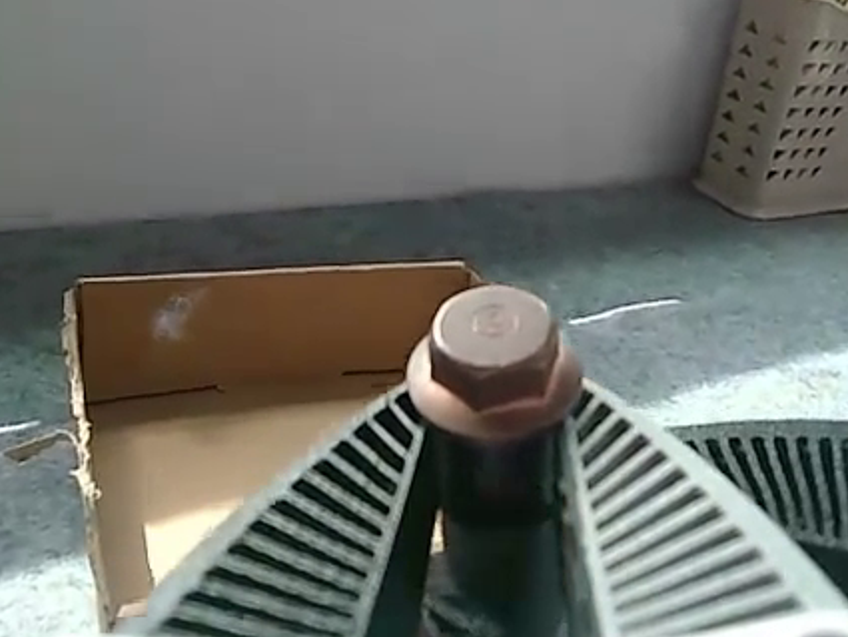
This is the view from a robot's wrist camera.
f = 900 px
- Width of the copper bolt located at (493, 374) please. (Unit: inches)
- 0.8 inches.
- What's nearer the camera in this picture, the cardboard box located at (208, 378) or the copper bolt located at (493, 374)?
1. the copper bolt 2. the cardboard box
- 1. the copper bolt
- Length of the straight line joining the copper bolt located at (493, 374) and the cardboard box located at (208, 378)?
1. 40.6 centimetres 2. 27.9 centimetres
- 2. 27.9 centimetres
